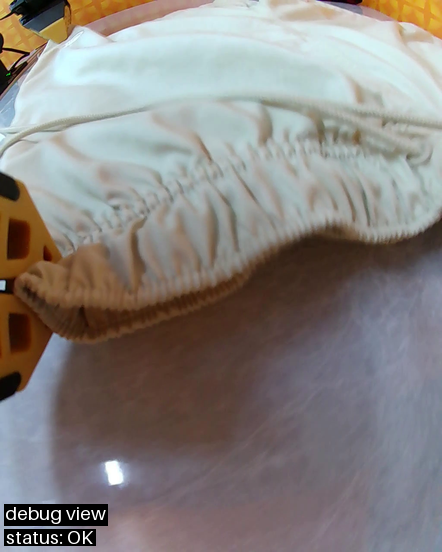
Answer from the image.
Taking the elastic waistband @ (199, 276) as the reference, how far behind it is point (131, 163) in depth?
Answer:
Close to 3.3 cm.
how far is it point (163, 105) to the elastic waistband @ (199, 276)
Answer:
Best guess: 11.0 cm.
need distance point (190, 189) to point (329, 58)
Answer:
I'd say 16.7 cm.
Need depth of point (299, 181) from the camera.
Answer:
The depth is 9.8 cm.
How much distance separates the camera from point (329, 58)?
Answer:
14.7 cm from the camera.
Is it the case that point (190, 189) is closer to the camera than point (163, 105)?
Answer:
Yes
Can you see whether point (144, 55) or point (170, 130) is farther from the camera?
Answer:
I think point (144, 55).
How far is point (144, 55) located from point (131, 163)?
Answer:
13.5 cm or so.
